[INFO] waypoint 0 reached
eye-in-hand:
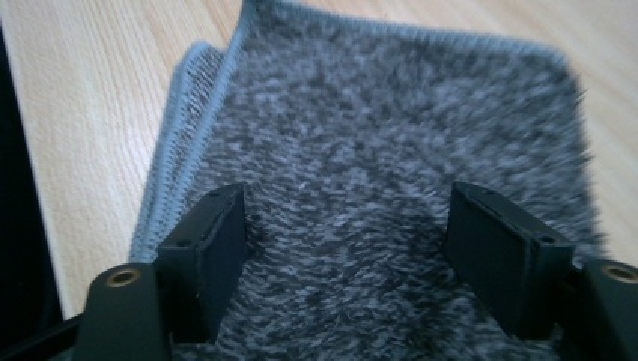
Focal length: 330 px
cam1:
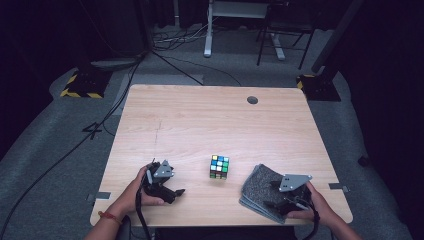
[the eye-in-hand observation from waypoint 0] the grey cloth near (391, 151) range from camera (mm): 107
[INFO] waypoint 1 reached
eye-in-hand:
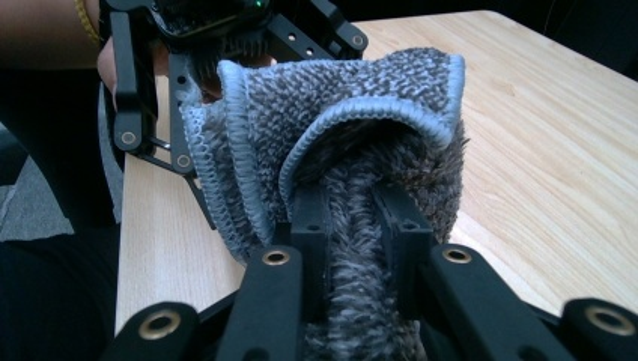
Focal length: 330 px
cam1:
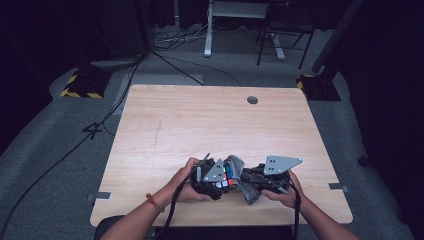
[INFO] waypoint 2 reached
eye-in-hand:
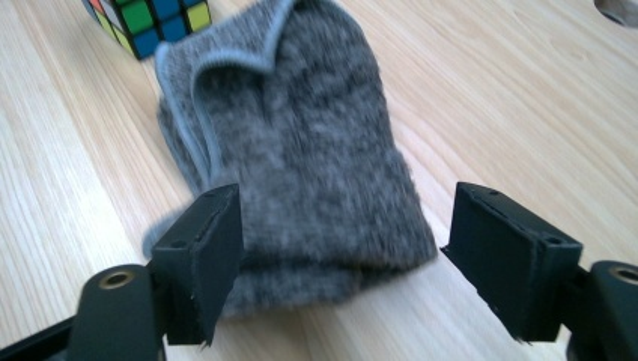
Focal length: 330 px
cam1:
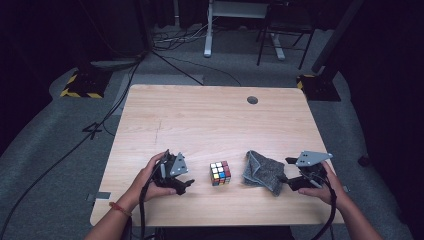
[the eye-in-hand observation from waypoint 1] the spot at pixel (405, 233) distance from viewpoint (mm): 75
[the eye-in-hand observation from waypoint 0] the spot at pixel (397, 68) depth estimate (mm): 130
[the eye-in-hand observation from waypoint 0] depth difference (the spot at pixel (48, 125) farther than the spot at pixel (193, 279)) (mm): 62
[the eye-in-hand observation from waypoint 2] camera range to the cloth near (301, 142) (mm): 160
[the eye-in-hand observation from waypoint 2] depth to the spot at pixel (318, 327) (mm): 146
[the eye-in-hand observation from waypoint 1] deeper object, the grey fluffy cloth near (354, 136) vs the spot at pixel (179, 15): spot at pixel (179, 15)
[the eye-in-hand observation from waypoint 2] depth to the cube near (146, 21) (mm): 190
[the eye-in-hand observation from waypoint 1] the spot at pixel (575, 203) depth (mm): 266
